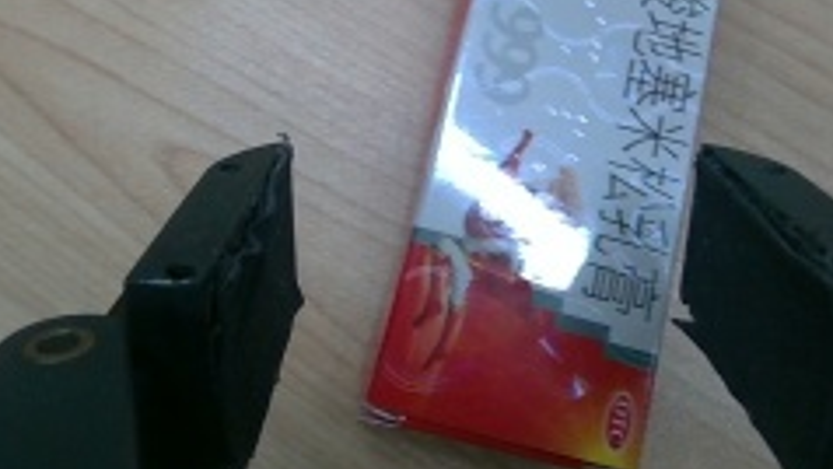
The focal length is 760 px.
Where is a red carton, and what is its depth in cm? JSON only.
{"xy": [579, 82], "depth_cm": 12.0}
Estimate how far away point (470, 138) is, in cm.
11.7
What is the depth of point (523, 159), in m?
0.117
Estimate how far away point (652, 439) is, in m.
0.131
